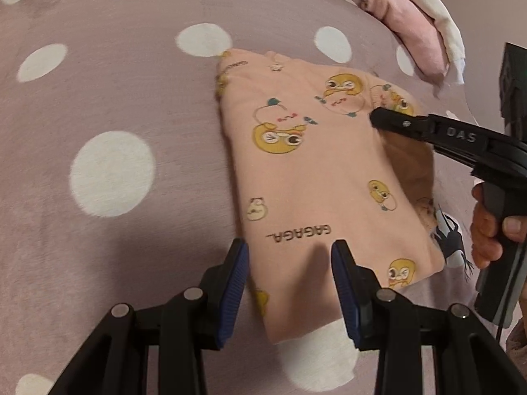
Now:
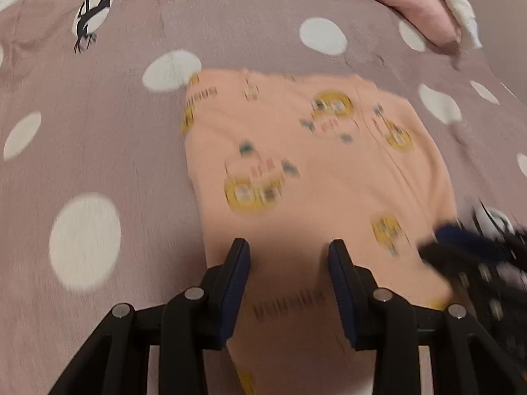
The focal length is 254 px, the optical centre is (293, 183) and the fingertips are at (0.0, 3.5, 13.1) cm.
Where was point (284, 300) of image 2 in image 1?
[300, 229]
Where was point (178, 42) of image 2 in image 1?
[213, 16]
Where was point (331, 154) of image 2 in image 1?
[340, 125]
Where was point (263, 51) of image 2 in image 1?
[283, 43]
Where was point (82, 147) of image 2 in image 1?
[114, 87]
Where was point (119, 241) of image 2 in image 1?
[151, 173]
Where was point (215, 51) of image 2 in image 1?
[244, 34]
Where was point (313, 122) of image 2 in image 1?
[324, 103]
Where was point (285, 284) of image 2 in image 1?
[301, 216]
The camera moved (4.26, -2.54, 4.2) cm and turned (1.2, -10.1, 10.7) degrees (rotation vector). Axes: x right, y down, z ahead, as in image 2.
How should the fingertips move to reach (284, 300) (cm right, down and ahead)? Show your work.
Match in image 1: (300, 229)
Lens distortion: small
Corrected for the turn = (300, 229) rotated by (-1.2, 10.1, -10.7) degrees = (355, 229)
Shift in x = 355 - 284 = 71 px
Pixels from centre = 355 - 293 = 62 px
Depth = (focal length × move right - pixels from centre × move ahead) / shift = (254 × 4.26 - 62 × 4.2) / 71 = (1082.04 - 260.4) / 71 = 821.64 / 71 = 11.6 cm
Right of the camera ≈ -0.4 cm
Down from the camera ≈ 5.9 cm
Offset = (right, down, depth) - fingertips = (-0.4, 5.9, 11.6) - (0.0, 3.5, 13.1) = (-0.4, 2.4, -1.5) cm
If I closed now, would that point be between the fingertips? maybe
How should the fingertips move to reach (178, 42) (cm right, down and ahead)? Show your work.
Match in image 1: (213, 16)
Lens distortion: significant, but it mostly cancels in the depth
Corrected for the turn = (213, 16) rotated by (-1.2, 10.1, -10.7) degrees = (234, 44)
Shift in x = 234 - 178 = 56 px
Pixels from centre = 234 - 293 = -59 px
Depth = (focal length × move right - pixels from centre × move ahead) / shift = (254 × 4.26 - (-59) × 4.2) / 56 = (1082.04 - (-247.8)) / 56 = 1329.84 / 56 = 23.7 cm
Right of the camera ≈ -13.1 cm
Down from the camera ≈ -16.1 cm
Offset = (right, down, depth) - fingertips = (-13.1, -16.1, 23.7) - (0.0, 3.5, 13.1) = (-13.1, -19.6, 10.6) cm
If I closed now, would that point be between the fingertips? no
